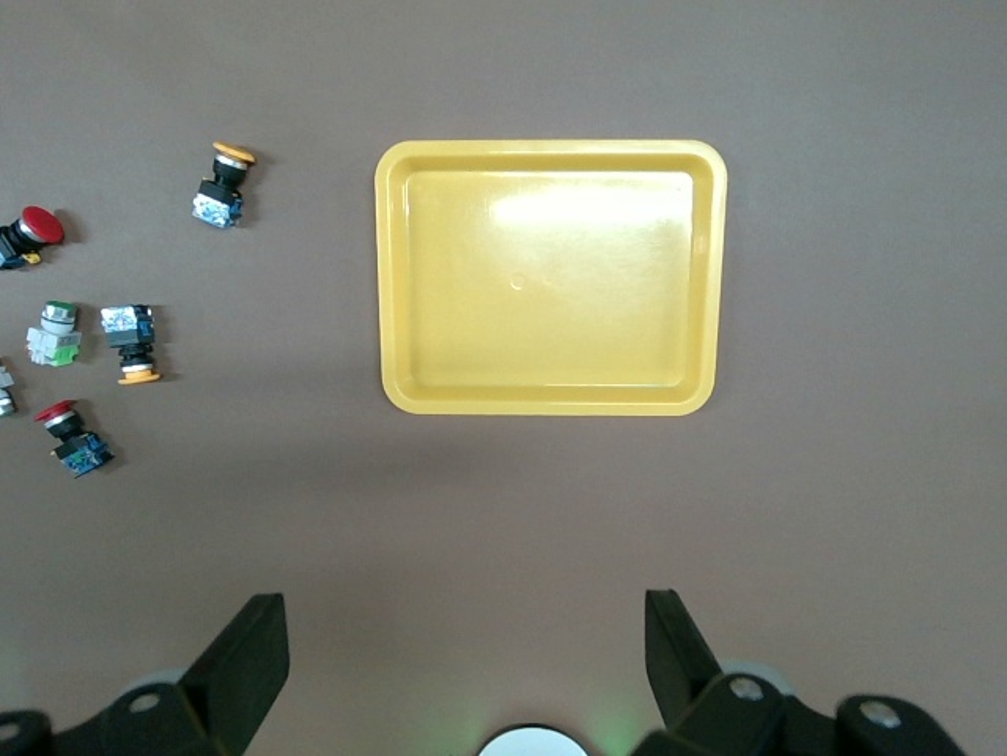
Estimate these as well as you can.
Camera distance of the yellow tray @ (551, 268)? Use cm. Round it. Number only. 62
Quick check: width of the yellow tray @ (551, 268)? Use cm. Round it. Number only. 33
